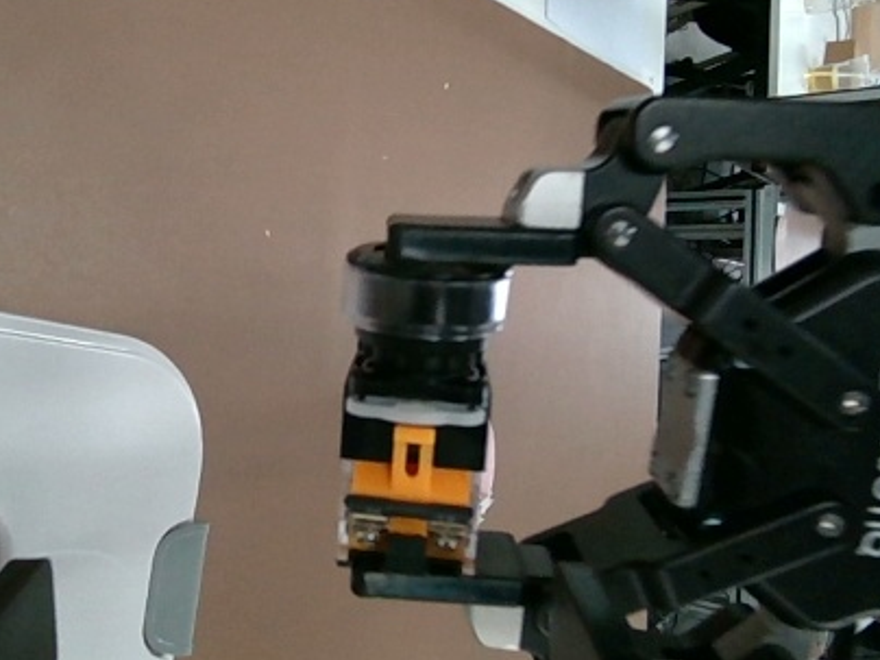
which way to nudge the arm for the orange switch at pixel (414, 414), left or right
From what I can see, right.
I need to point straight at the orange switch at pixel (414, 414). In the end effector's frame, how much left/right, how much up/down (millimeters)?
Shift 23 mm right and 35 mm up.
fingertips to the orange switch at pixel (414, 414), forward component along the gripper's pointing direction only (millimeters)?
17 mm ahead.
